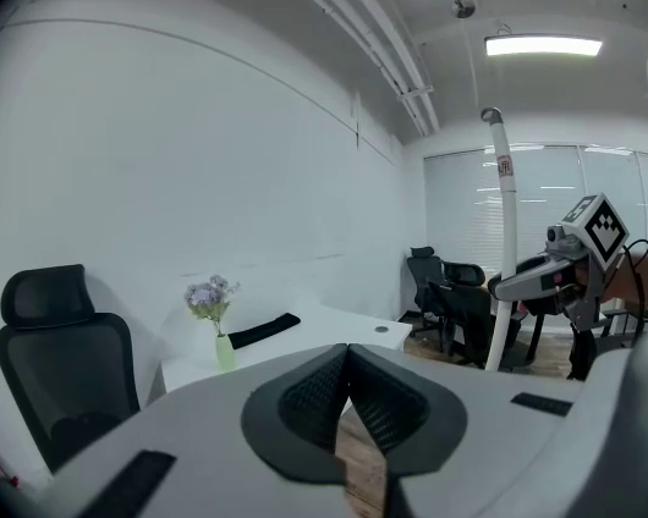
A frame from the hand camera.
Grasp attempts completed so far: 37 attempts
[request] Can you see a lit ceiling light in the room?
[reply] Yes, a ceiling light is on.
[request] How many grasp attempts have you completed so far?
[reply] 37 attempts
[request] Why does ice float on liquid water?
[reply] Ice floats because it is less dense than liquid water.
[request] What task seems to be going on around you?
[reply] Handling a long white pole
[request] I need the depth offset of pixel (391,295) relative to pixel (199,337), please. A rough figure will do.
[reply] ~1370 millimetres
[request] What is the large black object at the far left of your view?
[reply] An office chair
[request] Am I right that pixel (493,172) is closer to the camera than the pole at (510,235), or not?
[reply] no
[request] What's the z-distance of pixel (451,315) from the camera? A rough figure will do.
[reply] ~1106 millimetres
